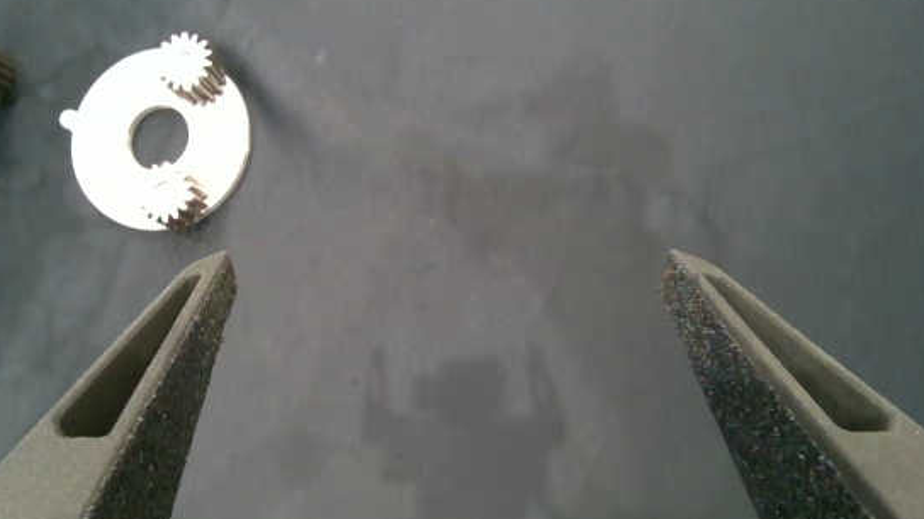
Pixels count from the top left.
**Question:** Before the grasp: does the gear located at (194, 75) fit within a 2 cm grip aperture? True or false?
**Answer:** False.

